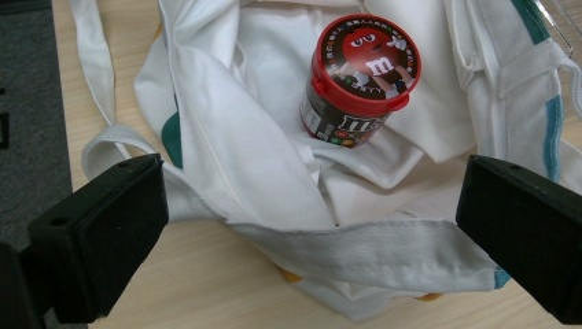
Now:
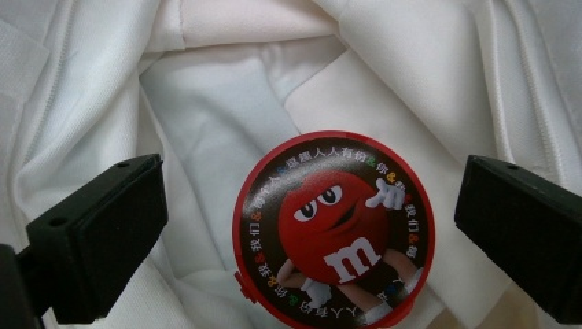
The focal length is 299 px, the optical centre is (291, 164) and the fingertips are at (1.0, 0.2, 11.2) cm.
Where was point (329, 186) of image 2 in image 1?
[368, 33]
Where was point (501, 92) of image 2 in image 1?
[455, 14]
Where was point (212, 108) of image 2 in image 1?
[274, 39]
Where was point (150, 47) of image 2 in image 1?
out of view
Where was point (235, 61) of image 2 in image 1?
[292, 16]
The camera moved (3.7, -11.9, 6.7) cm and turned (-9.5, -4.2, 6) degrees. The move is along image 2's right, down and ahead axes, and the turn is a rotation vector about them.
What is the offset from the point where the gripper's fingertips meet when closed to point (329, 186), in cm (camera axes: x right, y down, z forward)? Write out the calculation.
In image 1: (368, 33)
Lens distortion: small
Corrected for the turn = (368, 33) rotated by (9.5, 4.2, -6) degrees = (382, -45)
Disparity in y = -45 - 186 = -231 px
Pixels from centre = -45 - 164 = -209 px
Depth = (focal length * move down - pixels from centre * move ahead) / disparity = (299 * (-11.9) - (-209) * 6.7) / (-231) = (-3558.1 - (-1400.3)) / (-231) = -2157.8 / (-231) = 9.3 cm
Right of the camera = (x - centre x) * depth / focal length = (329 - 291) * 9.3 / 299 = 1.2 cm
Down from the camera = (y - centre y) * depth / focal length = (186 - 164) * 9.3 / 299 = 0.7 cm
Offset = (right, down, depth) - fingertips = (1.2, 0.7, 9.3) - (1.0, 0.2, 11.2) = (0.2, 0.5, -1.9) cm
Between the fingers? yes
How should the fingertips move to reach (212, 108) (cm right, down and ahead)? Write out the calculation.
In image 1: (274, 39)
Lens distortion: small
Corrected for the turn = (274, 39) rotated by (9.5, 4.2, -6) degrees = (279, -22)
Disparity in y = -22 - 108 = -130 px
Pixels from centre = -22 - 164 = -186 px
Depth = (focal length * move down - pixels from centre * move ahead) / disparity = (299 * (-11.9) - (-186) * 6.7) / (-130) = (-3558.1 - (-1246.2)) / (-130) = -2311.9 / (-130) = 17.8 cm
Right of the camera = (x - centre x) * depth / focal length = (212 - 291) * 17.8 / 299 = -4.7 cm
Down from the camera = (y - centre y) * depth / focal length = (108 - 164) * 17.8 / 299 = -3.3 cm
Offset = (right, down, depth) - fingertips = (-4.7, -3.3, 17.8) - (1.0, 0.2, 11.2) = (-5.7, -3.5, 6.6) cm
Between the fingers? no
